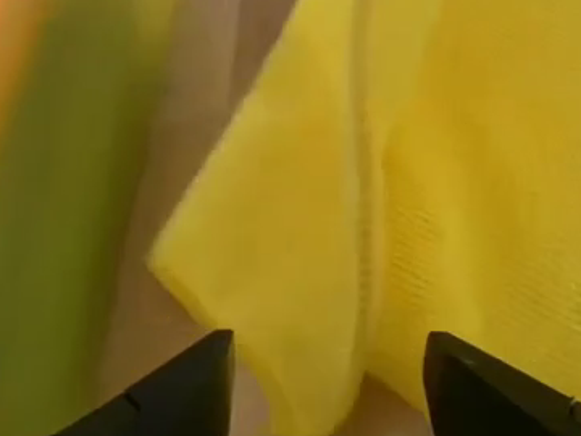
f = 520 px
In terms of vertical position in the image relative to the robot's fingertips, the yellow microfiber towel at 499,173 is further up.
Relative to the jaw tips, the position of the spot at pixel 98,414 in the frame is lower.
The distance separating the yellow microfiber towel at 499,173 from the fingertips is 6.6 cm.
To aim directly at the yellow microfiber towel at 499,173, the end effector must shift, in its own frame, up.
